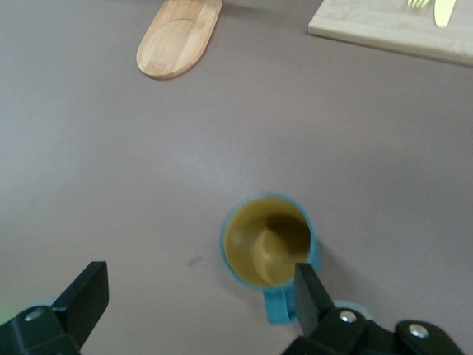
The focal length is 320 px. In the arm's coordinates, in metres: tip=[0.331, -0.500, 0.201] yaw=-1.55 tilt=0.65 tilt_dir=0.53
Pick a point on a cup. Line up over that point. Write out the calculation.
Cup: at (269, 244)
Going straight down, the gripper lands at: (259, 295)
Error right in the picture ≈ -0.006 m (measured parallel to the ground, though from here the point appears right of the landing spot)
Error up in the picture ≈ 0.060 m
Picture right, in the arm's axes = (cos(yaw), sin(yaw)) = (cos(-1.55), sin(-1.55)) = (0.021, -1.000)
Picture up, in the arm's axes = (-sin(yaw), cos(yaw)) = (1.000, 0.021)
Move = error right × picture right + error up × picture up = -0.006 × (0.021, -1.000) + 0.060 × (1.000, 0.021) = (0.060, 0.007) m
Goal = tip + move = (0.331, -0.500) + (0.060, 0.007) = (0.391, -0.493) m
Length of the move = √(0.060² + 0.007²) = 0.060 m
Lined up to begin with (within 0.02 m)? 0.060 ≥ 0.02, so no
